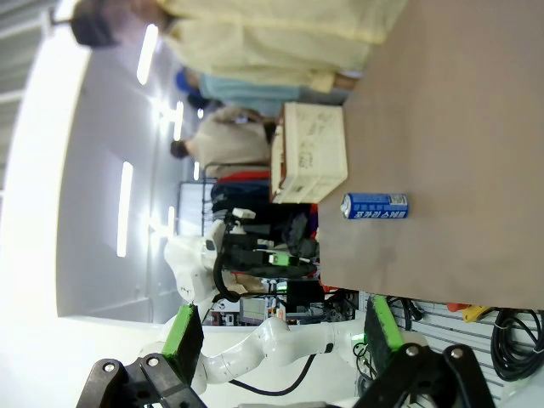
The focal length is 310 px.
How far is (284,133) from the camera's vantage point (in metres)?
0.93

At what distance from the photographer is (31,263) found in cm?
154.5

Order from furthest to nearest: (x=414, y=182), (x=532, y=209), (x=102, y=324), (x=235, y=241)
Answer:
1. (x=102, y=324)
2. (x=235, y=241)
3. (x=414, y=182)
4. (x=532, y=209)

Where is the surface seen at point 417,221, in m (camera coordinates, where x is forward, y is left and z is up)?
(0.547, -0.269, -0.020)

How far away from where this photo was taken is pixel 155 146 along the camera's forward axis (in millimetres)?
3601

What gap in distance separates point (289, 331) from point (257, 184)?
122.9 centimetres

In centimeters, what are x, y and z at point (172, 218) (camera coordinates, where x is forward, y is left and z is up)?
(404.4, 141.1, -11.0)

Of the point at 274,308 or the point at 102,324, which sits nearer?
the point at 102,324

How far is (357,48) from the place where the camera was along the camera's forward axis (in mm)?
726

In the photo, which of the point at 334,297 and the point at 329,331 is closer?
the point at 329,331

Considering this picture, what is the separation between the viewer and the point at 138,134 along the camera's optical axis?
316.9cm

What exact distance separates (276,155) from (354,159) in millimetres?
422

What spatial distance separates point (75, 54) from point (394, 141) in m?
2.54

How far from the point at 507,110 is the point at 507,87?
1.22 inches

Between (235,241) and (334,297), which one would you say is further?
(334,297)

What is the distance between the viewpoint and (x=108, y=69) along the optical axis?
7.971ft

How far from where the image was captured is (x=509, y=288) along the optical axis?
1.003 feet

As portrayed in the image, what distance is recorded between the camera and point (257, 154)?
2.39 meters

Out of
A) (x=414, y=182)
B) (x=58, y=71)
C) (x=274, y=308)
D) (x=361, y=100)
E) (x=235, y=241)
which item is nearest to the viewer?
(x=414, y=182)

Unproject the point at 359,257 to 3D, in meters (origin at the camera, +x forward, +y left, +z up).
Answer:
(0.837, -0.234, -0.132)

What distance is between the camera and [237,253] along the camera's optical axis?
681 mm

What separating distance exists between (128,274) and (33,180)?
133.5cm

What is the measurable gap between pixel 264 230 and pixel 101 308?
1458 mm
